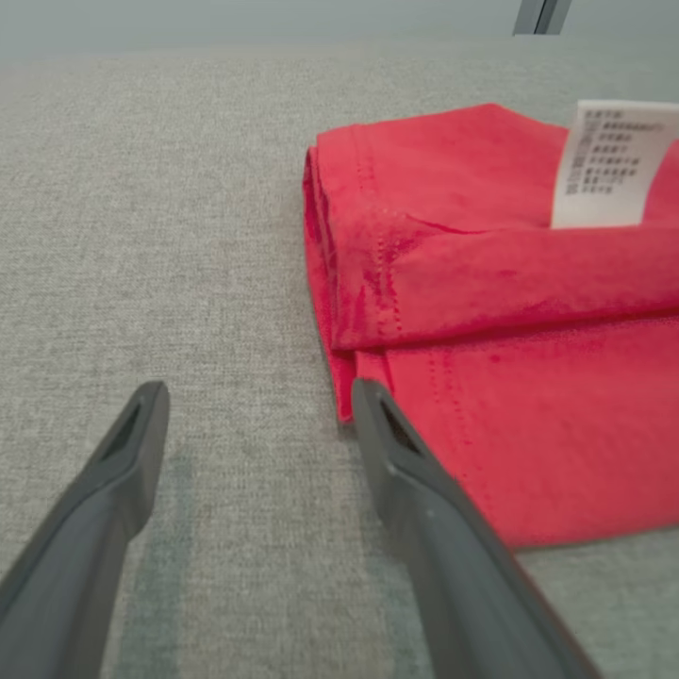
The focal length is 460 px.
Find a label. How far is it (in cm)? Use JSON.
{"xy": [614, 164], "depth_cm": 11.6}
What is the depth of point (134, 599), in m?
0.102
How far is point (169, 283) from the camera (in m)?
0.153
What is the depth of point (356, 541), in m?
0.106
